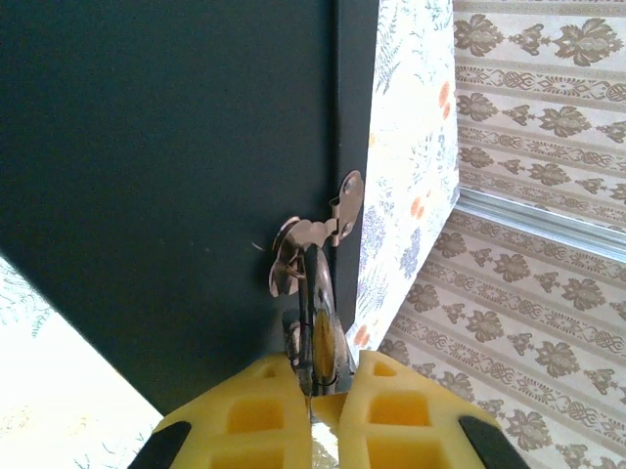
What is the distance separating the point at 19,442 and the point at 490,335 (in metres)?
0.755

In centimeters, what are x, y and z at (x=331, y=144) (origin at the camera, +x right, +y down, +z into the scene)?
(0.4, -2.5, 10.3)

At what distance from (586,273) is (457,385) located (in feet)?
1.122

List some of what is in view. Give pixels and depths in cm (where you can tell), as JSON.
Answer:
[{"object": "dark tin", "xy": [147, 176]}, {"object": "padlock", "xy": [318, 327], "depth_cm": 8.9}]

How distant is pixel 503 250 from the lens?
0.832 m

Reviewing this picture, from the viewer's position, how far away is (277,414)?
7.0 centimetres

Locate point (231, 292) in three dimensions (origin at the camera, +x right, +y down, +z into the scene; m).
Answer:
(-0.021, 0.014, 0.092)

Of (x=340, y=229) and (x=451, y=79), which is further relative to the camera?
(x=451, y=79)

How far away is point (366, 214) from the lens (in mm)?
503

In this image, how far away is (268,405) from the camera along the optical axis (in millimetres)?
71

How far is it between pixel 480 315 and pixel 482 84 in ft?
1.481

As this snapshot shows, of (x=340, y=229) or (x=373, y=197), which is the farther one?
(x=373, y=197)

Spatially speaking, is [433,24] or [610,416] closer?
[433,24]

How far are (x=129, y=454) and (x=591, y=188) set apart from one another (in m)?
0.785

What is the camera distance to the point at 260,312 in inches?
3.99

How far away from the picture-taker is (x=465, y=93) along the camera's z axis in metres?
0.642

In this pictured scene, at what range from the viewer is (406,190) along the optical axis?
0.587m

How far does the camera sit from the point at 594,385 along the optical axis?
66.4 centimetres
